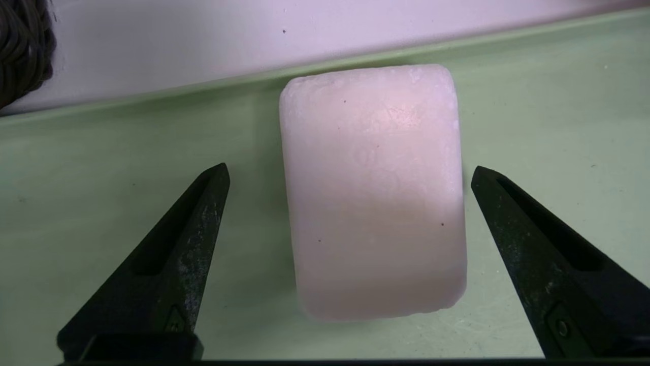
### Give me the width of the white soap bar at <368, 118>, please. [inches] Leave out the unit.
2.3

### Length of the white soap bar at <368, 118>? [inches] Leave out the unit.
3.3

### Say the depth of the white soap bar at <368, 118>. [inches] Leave out the unit.
4.3

